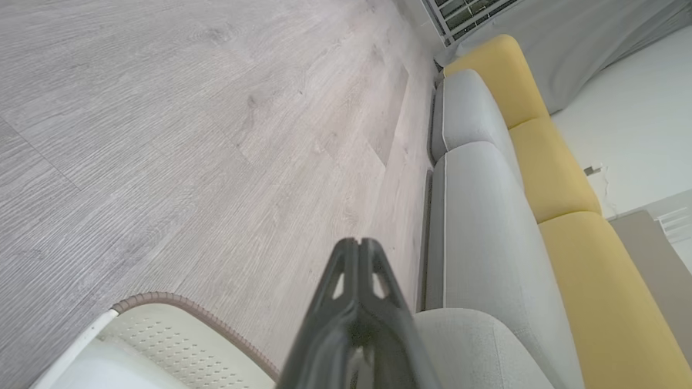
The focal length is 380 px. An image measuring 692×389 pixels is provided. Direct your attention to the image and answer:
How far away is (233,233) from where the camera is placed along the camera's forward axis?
690 millimetres

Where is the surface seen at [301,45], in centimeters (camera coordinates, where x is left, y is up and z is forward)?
(14.4, 48.7, 124.2)

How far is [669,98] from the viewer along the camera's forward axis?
2.497m

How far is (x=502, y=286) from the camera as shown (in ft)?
3.278

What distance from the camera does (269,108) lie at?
3.100 ft

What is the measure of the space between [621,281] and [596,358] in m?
0.365

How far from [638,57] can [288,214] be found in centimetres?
373.9

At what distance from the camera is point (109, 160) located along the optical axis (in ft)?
1.840

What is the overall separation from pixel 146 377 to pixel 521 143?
2.605m

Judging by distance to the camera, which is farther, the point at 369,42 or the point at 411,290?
the point at 369,42

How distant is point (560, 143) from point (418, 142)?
1.114 m

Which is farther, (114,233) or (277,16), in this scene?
(277,16)

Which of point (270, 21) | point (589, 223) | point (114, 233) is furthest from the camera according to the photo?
point (589, 223)

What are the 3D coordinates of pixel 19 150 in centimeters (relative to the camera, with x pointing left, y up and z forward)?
(40.0, 5.4, 47.1)

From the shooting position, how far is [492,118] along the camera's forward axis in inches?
79.99

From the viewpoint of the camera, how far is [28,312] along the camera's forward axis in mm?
411

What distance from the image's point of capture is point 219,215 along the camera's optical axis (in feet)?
2.243

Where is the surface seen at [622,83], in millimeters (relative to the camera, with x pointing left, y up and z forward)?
(-2287, 926, 2961)

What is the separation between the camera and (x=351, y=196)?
110.8 centimetres

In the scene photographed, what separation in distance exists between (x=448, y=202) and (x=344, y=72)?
644mm

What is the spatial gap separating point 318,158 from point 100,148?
561mm

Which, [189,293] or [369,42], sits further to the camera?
[369,42]

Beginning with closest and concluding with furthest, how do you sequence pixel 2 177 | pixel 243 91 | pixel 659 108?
1. pixel 2 177
2. pixel 243 91
3. pixel 659 108
